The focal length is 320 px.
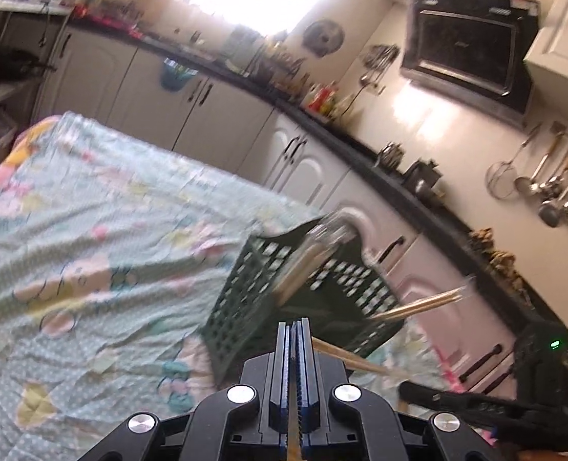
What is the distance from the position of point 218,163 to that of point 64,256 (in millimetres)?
1571

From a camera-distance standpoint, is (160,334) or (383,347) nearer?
(160,334)

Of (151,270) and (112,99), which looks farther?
(112,99)

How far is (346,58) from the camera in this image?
2112 millimetres

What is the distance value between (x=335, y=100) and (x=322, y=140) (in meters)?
0.919

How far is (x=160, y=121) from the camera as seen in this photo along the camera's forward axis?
4.897 ft

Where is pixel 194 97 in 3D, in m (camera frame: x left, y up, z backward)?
(0.459, 0.694, -1.487)

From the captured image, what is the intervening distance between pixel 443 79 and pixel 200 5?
1.561 metres

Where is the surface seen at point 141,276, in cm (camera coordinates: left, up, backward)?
(15.0, -4.5, -30.6)

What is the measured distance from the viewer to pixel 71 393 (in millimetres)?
167

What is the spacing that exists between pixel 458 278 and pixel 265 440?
28.05 inches

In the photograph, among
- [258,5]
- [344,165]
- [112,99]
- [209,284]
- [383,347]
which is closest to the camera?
[209,284]

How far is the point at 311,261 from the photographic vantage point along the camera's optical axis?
173mm

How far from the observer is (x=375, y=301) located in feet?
1.096

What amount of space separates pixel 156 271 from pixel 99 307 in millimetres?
87

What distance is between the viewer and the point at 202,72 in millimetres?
1424

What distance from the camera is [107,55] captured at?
1184mm

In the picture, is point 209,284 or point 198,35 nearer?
point 209,284

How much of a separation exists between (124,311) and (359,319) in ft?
0.718

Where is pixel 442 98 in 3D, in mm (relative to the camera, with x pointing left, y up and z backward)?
(-837, 724, -1433)

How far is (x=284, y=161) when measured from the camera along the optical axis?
1.441 meters

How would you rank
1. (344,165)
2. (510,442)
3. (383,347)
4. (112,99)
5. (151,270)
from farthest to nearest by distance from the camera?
1. (112,99)
2. (344,165)
3. (383,347)
4. (151,270)
5. (510,442)

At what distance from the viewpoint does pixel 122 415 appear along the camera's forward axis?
0.585 ft
